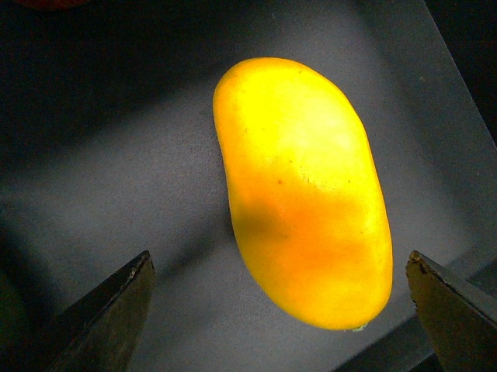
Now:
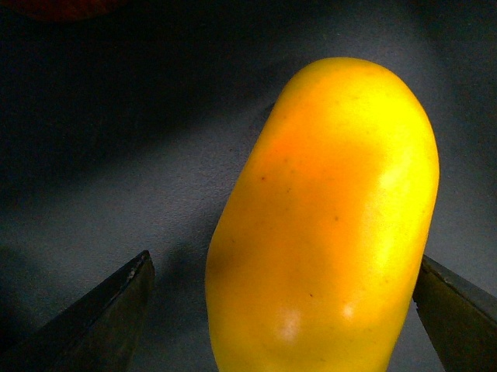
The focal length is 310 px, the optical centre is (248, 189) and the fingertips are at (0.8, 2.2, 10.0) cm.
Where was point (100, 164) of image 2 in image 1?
[92, 129]
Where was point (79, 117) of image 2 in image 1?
[72, 92]
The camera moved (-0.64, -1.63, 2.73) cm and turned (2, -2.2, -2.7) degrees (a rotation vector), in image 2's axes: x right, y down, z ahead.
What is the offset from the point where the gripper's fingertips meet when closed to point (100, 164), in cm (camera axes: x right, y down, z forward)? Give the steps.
Match in image 1: (92, 129)
Lens distortion: small
Without the rotation = (92, 129) rotated by (-2, 2.2, 2.7) degrees = (110, 134)
Parallax in y = 134 - 164 = -30 px
Pixels from centre = 134 - 189 = -55 px
Depth = (focal length · move down - pixels from centre · move ahead) / parallax = (310 · (-1.63) - (-55) · 2.73) / (-30) = (-505.3 - (-150.15)) / (-30) = -355.15 / (-30) = 11.8 cm
Right of the camera = (x - centre x) · depth / focal length = (100 - 248) · 11.8 / 310 = -5.6 cm
Down from the camera = (y - centre y) · depth / focal length = (164 - 189) · 11.8 / 310 = -1.0 cm
Offset = (right, down, depth) - fingertips = (-5.6, -1.0, 11.8) - (0.8, 2.2, 10.0) = (-6.4, -3.2, 1.8) cm
Is that point where the fingertips would close? no
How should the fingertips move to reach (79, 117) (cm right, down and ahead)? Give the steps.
Match in image 1: (72, 92)
Lens distortion: small
Without the rotation = (72, 92) rotated by (-2, 2.2, 2.7) degrees = (93, 98)
Parallax in y = 98 - 117 = -19 px
Pixels from centre = 98 - 189 = -91 px
Depth = (focal length · move down - pixels from centre · move ahead) / parallax = (310 · (-1.63) - (-91) · 2.73) / (-19) = (-505.3 - (-248.43)) / (-19) = -256.87 / (-19) = 13.5 cm
Right of the camera = (x - centre x) · depth / focal length = (79 - 248) · 13.5 / 310 = -7.4 cm
Down from the camera = (y - centre y) · depth / focal length = (117 - 189) · 13.5 / 310 = -3.1 cm
Offset = (right, down, depth) - fingertips = (-7.4, -3.1, 13.5) - (0.8, 2.2, 10.0) = (-8.2, -5.3, 3.5) cm
Is that point where the fingertips would close? no
